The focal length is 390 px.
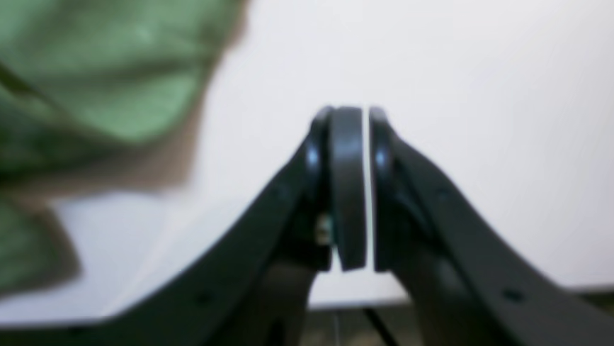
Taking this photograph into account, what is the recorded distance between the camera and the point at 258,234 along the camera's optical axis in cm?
7.4

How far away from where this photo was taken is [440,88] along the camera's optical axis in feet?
0.573

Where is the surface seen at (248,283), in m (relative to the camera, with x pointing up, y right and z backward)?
(-0.017, -0.009, -0.063)

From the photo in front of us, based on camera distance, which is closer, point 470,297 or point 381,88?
point 470,297

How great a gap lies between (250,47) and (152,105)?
0.041 m

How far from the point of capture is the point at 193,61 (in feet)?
0.481

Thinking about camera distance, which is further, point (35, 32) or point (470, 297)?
point (35, 32)

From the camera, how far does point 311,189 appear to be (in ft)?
0.294

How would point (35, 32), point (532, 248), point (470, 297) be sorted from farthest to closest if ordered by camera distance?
point (532, 248), point (35, 32), point (470, 297)

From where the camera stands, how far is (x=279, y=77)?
15.7 cm

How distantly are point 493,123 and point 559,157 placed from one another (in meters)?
0.052

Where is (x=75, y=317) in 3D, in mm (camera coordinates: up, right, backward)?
(-53, -84, -157)

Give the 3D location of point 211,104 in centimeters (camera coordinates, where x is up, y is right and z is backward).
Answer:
(2.6, -3.5, -15.3)

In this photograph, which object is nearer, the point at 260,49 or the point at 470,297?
the point at 470,297

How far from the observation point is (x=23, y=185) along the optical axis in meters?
0.145

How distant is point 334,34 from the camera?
159 mm

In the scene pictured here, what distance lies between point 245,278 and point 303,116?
107 millimetres

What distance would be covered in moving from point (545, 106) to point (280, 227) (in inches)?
7.18

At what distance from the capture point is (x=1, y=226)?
5.71 inches

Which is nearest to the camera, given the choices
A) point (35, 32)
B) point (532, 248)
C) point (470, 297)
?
point (470, 297)

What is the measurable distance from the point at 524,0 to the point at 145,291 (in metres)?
0.214

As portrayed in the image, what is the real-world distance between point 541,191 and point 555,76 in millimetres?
63

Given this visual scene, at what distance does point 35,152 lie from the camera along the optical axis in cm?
13.9
